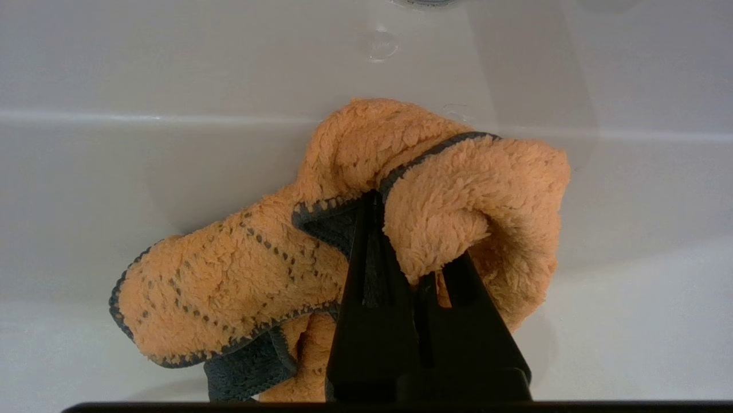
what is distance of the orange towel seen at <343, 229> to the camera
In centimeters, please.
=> Around 12.7 cm
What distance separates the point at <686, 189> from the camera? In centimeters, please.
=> Around 20.1 cm
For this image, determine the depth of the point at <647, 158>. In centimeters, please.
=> Around 17.9 cm
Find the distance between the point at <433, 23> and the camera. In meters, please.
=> Around 0.166 m
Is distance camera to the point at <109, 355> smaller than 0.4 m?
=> Yep
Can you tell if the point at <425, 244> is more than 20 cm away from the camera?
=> Nope
